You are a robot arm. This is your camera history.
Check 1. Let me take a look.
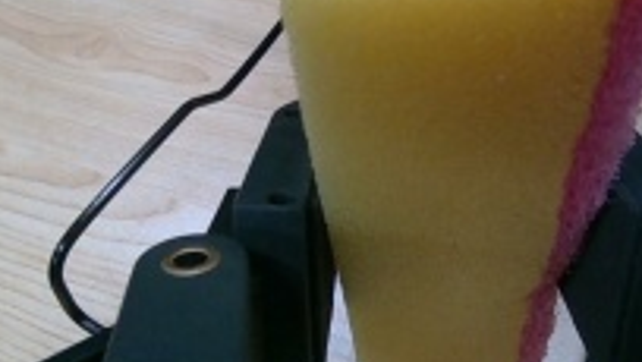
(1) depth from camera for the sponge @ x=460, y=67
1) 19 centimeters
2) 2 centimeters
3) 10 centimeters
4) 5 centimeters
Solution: 4
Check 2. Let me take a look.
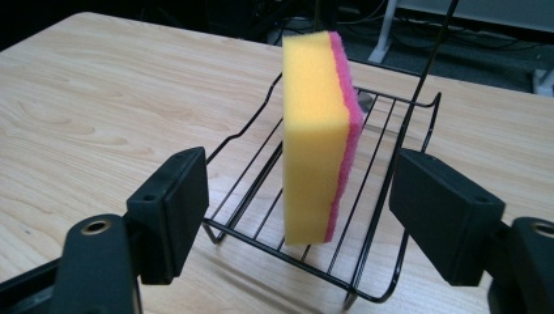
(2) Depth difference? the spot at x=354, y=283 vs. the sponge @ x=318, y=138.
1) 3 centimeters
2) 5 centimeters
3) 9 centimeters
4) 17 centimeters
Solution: 3
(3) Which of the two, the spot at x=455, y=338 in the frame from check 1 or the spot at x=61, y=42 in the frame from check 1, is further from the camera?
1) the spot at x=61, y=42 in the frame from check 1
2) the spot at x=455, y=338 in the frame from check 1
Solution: 1
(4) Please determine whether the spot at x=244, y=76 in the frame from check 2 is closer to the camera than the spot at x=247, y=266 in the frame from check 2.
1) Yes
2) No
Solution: 2
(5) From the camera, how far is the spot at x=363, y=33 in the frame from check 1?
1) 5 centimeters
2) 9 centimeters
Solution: 1
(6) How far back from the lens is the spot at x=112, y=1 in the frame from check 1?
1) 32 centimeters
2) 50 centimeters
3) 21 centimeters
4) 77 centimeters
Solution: 1
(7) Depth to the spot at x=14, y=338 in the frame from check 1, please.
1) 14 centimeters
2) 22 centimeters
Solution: 2
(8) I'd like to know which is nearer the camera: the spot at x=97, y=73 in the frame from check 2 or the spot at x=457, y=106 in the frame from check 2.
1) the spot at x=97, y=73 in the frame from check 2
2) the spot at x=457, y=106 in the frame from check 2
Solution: 2
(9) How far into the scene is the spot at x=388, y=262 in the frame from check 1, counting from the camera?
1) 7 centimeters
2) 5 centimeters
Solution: 1
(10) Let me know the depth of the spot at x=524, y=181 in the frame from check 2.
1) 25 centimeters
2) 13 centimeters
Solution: 1
